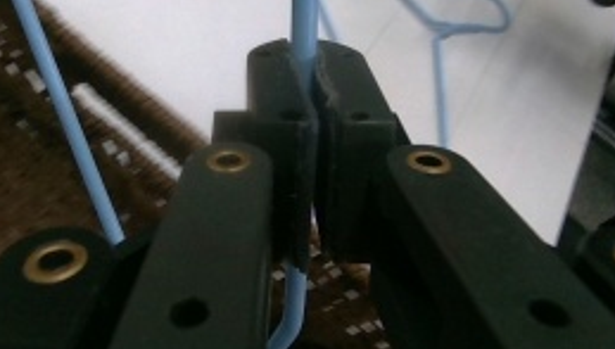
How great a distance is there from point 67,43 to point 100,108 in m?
0.113

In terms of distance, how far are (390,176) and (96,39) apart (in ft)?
0.999

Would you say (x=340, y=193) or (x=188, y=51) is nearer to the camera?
(x=340, y=193)

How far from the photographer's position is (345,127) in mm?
86

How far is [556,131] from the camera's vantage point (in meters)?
0.457

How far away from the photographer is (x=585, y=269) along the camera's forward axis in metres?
0.068

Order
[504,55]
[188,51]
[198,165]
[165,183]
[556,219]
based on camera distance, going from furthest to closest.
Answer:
1. [504,55]
2. [556,219]
3. [188,51]
4. [165,183]
5. [198,165]

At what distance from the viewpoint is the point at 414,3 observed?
45.2cm

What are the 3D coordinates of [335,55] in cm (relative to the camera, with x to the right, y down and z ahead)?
(0.6, -2.6, 11.1)

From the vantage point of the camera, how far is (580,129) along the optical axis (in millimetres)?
469

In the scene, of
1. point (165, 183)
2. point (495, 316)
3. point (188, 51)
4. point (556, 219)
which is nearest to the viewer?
point (495, 316)

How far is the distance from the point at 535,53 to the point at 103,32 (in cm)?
38.3

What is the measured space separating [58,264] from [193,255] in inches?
0.74

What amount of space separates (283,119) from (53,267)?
4.3 cm

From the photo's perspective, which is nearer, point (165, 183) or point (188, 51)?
point (165, 183)

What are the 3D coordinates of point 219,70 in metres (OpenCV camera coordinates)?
(-0.062, -0.074, 0.355)

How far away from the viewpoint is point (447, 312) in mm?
64

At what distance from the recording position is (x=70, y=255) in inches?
2.53

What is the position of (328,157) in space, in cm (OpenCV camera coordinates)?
(0.4, -0.3, 9.1)

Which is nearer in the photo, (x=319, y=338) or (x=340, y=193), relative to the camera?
(x=340, y=193)

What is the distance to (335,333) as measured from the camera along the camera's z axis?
251 mm

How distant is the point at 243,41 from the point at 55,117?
160 millimetres

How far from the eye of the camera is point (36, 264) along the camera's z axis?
61 mm
